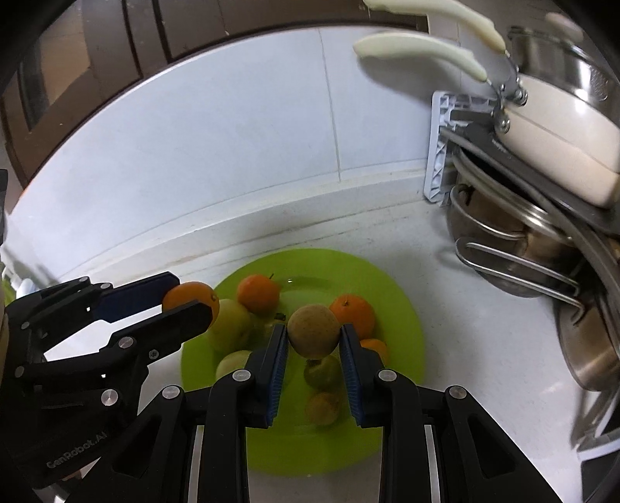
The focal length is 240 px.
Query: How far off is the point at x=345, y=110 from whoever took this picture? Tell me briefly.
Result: Roughly 0.229 m.
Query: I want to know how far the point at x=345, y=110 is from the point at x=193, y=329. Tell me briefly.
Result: Around 0.262 m.
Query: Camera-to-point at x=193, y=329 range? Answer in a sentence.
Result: The camera is 0.103 m from the point at x=193, y=329.
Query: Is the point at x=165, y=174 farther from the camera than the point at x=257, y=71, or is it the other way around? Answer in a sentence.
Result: The more distant is the point at x=165, y=174.
